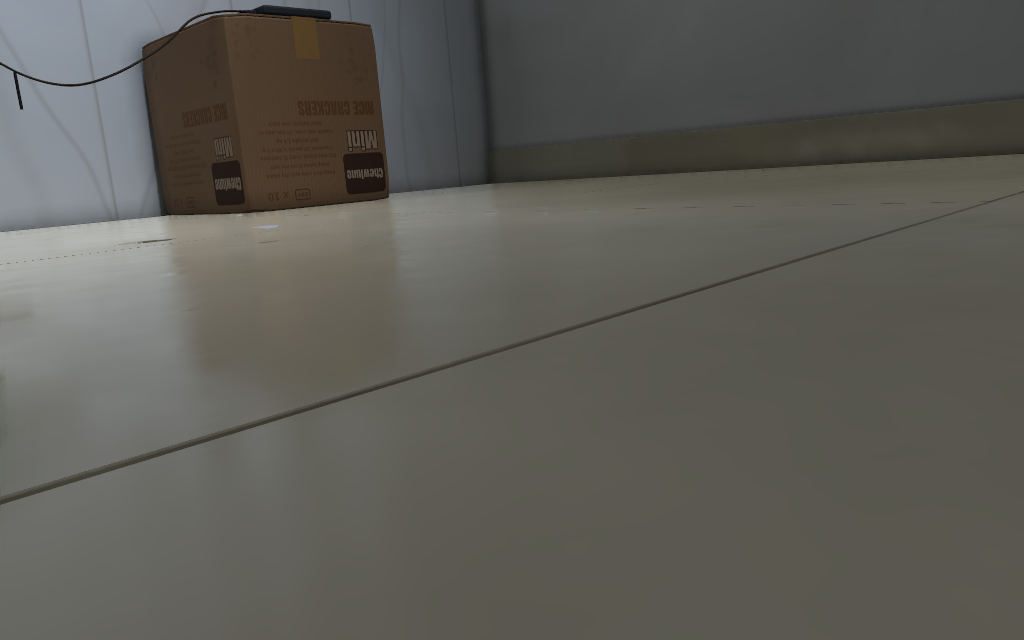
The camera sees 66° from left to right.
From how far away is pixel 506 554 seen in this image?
9.8 centimetres

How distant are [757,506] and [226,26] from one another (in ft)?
4.545

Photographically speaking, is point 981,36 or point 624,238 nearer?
point 624,238

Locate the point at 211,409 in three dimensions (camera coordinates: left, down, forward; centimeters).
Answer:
(6.6, 2.0, 17.2)

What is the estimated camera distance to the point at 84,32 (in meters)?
1.473

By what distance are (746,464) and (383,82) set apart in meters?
1.962

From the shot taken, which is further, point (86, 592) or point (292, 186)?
point (292, 186)

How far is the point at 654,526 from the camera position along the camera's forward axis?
10.2cm

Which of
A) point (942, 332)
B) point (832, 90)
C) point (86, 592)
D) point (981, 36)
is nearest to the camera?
point (86, 592)

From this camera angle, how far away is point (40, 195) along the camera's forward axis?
4.737ft

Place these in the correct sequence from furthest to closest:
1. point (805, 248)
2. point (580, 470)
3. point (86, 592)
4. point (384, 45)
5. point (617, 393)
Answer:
1. point (384, 45)
2. point (805, 248)
3. point (617, 393)
4. point (580, 470)
5. point (86, 592)

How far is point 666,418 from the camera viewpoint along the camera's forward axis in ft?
0.470

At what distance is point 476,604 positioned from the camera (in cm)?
8.7

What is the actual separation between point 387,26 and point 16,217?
95.5 cm

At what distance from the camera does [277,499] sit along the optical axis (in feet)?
0.395

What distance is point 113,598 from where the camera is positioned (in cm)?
9.4

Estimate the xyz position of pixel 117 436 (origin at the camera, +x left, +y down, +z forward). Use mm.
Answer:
(79, 23, 158)

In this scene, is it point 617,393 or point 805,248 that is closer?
point 617,393

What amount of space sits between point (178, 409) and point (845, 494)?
0.137m

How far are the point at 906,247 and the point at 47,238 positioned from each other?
3.407ft

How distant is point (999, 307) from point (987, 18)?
54.96 inches

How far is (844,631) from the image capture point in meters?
0.077

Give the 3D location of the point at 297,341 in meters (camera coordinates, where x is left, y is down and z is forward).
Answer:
(0.065, 0.007, 0.238)
